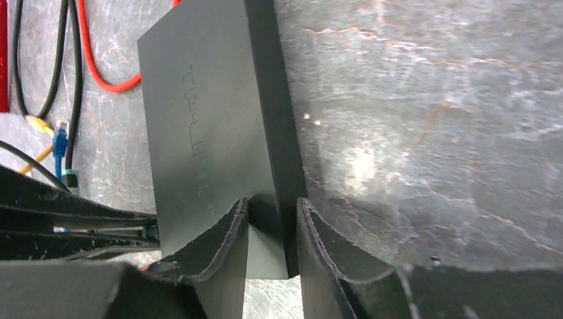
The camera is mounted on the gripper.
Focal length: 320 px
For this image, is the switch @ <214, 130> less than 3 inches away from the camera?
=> No.
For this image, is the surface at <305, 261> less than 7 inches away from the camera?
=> Yes.
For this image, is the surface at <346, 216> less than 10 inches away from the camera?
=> Yes.
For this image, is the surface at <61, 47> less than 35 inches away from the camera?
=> Yes.
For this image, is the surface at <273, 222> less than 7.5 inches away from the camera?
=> Yes.
